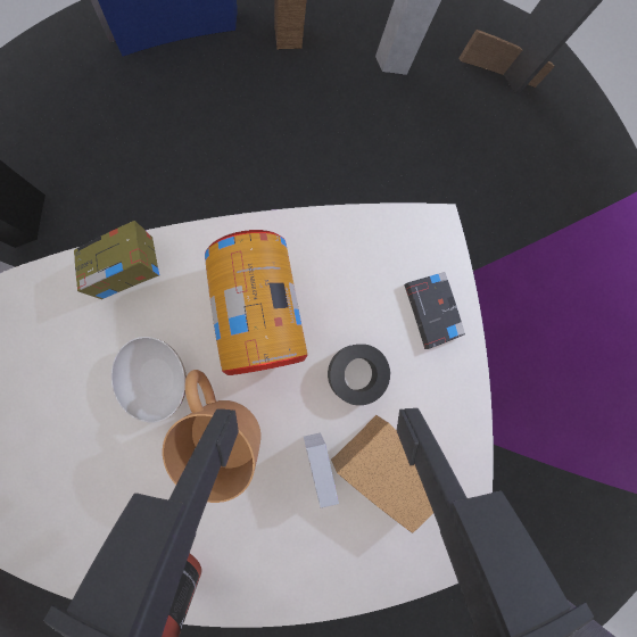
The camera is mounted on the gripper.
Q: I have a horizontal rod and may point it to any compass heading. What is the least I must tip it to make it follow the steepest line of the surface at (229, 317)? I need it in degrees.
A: 30 deg.
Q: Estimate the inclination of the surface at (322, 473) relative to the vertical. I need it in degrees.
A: 90 deg.
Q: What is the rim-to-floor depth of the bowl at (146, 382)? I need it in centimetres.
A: 2.4 cm.
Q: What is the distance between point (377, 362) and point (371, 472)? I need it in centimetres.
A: 10.4 cm.
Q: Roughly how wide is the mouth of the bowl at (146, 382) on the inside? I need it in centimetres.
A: 7.9 cm.
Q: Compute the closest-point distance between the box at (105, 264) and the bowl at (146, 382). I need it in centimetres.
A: 6.0 cm.
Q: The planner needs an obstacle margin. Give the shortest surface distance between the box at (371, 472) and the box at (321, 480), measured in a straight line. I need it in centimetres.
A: 0.4 cm.
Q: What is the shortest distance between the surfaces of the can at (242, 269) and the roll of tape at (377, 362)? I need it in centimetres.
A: 2.8 cm.
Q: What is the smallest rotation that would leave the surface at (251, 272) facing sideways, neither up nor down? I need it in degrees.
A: 82 deg.
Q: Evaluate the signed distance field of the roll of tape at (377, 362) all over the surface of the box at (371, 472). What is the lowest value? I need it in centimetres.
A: 1.8 cm.
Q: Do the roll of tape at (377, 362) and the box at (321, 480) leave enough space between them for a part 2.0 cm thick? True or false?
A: True.
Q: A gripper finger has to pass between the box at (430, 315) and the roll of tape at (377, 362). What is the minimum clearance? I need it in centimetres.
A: 4.9 cm.
